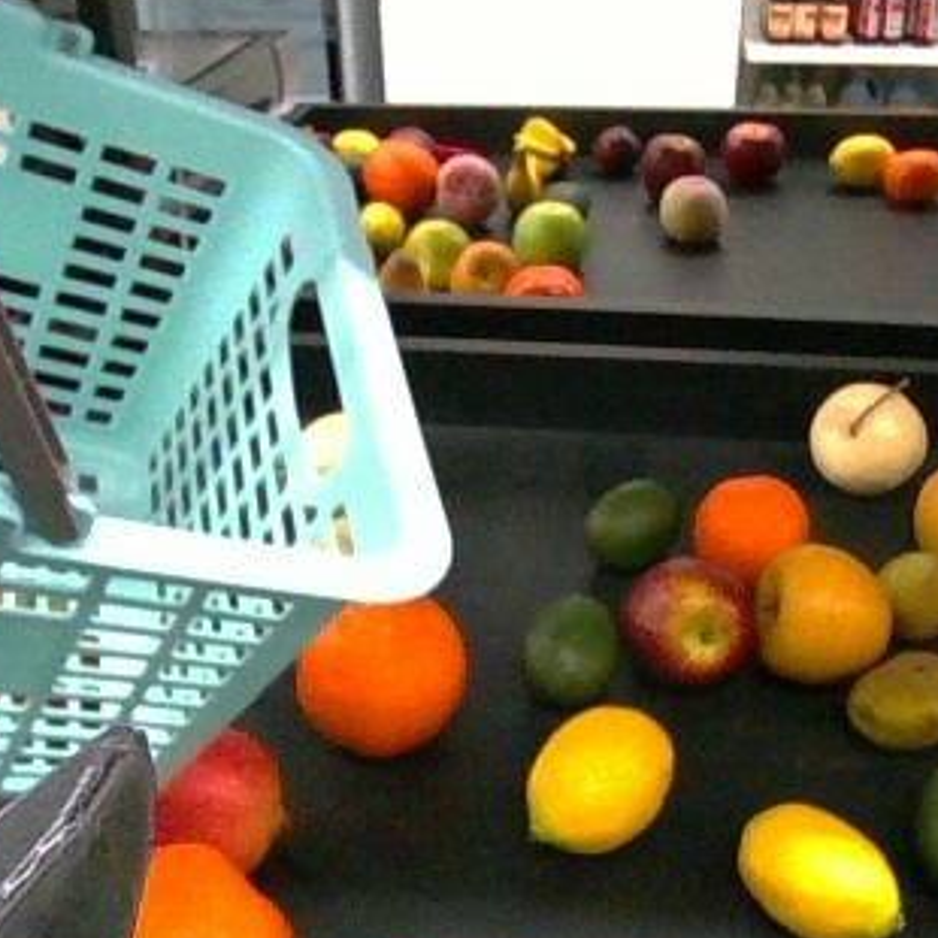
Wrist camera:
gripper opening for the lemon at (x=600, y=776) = 7 cm
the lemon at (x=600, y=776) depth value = 61 cm
